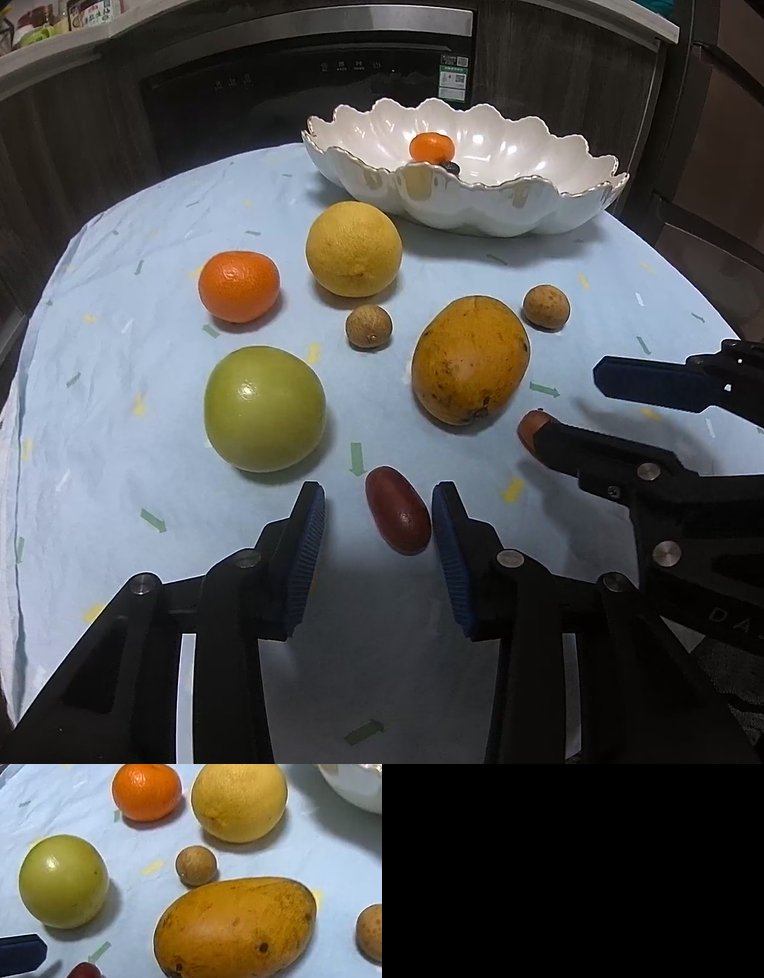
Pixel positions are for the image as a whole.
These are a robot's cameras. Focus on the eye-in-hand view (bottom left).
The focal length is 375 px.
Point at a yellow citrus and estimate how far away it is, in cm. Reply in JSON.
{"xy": [240, 795], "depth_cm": 18.9}
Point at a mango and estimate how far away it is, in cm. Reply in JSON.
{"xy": [237, 931], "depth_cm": 14.3}
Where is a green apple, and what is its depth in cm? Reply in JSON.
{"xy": [64, 881], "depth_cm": 15.9}
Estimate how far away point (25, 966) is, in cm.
15.0
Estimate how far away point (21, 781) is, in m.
0.293
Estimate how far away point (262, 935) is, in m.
0.145
